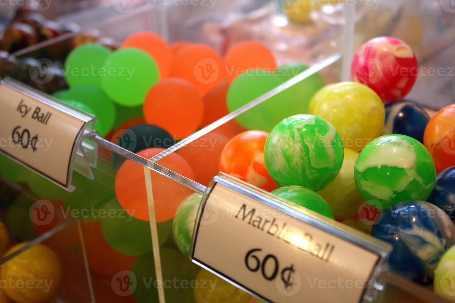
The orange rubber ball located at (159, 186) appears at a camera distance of 36 cm.
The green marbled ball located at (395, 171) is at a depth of 35 cm.
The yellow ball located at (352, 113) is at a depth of 39 cm.
